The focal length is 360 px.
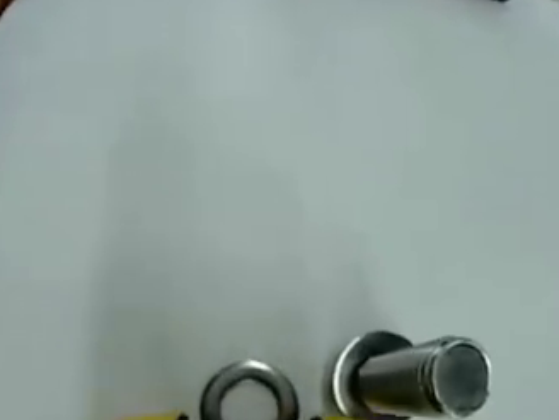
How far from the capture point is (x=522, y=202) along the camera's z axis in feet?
0.56

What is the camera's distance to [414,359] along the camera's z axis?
7.5 centimetres

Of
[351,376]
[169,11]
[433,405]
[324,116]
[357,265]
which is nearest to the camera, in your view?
[433,405]

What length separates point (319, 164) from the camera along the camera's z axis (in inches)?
6.47

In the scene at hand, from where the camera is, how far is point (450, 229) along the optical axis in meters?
0.16

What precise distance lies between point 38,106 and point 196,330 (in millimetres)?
162

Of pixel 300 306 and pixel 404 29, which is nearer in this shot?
pixel 300 306

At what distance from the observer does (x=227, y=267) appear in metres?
0.14

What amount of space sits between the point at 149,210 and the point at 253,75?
9.4 centimetres

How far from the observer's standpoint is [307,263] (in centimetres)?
14.2

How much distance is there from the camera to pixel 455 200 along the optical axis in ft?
0.54

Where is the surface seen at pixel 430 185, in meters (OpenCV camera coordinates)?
(0.073, -0.014, 0.166)

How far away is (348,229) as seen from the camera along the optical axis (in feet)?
0.49

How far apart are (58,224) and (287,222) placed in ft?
0.33

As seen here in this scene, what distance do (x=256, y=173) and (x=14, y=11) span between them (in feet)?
0.98

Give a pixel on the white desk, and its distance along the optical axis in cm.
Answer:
(241,151), 16.4 cm

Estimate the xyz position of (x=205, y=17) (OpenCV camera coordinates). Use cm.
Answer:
(-4.5, -13.0, 21.5)

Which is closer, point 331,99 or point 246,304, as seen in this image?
point 246,304
